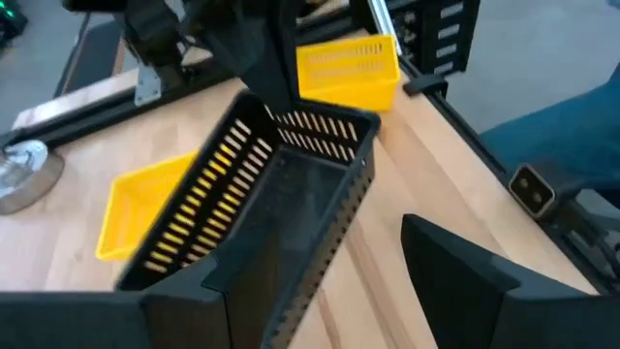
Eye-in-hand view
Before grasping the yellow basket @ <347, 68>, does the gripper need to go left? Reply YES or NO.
NO.
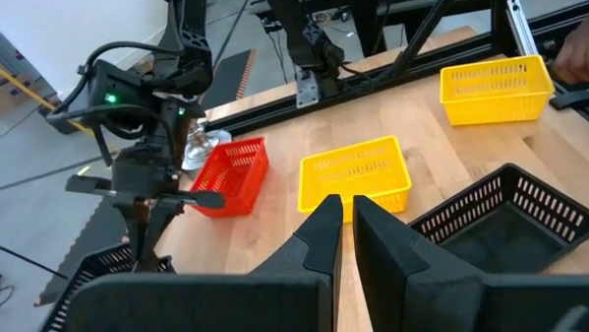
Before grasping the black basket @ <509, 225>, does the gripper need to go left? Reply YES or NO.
NO.
